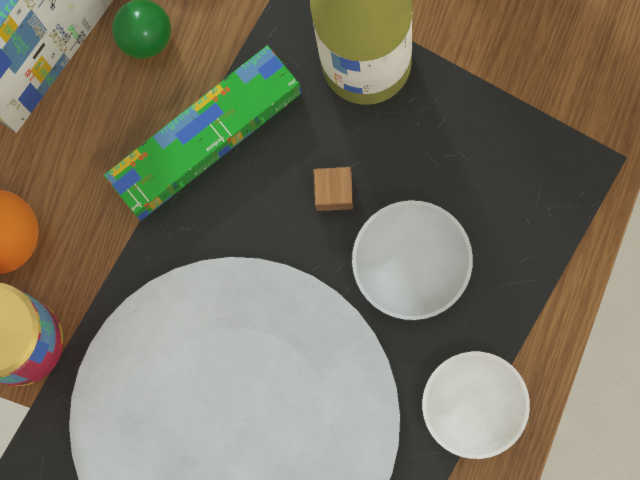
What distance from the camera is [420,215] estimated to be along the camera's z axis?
1.499m

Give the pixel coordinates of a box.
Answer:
(203, 133)

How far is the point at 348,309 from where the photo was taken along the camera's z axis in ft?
4.880

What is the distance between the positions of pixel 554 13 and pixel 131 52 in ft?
1.168

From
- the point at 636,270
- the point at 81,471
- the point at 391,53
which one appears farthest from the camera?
the point at 636,270

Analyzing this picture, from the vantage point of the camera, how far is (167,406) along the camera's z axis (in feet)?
4.914

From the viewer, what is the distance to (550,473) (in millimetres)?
2271

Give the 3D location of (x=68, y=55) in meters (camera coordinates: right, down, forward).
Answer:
(-0.212, -0.155, 1.538)

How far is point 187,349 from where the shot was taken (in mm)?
1504

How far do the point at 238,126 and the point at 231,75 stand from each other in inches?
1.70

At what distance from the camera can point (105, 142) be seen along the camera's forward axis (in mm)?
1538

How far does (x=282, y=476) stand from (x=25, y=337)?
0.242 metres

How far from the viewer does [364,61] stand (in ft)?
4.537

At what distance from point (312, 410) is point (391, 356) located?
0.258ft

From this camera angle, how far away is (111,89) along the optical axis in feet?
5.066

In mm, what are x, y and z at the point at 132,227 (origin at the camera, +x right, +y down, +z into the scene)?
(-157, -10, 1526)

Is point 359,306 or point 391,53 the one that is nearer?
point 391,53
